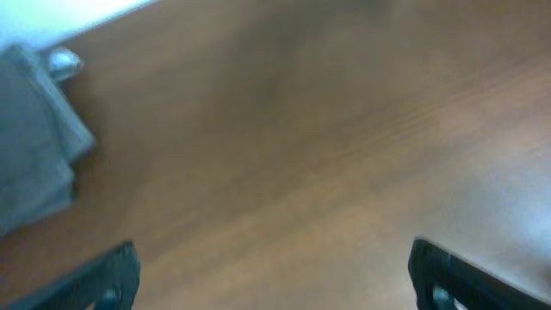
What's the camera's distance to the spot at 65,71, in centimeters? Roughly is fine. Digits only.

45

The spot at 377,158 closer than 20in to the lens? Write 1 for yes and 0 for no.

1

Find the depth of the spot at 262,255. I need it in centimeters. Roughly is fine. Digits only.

35

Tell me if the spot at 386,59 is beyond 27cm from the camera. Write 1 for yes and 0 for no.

1

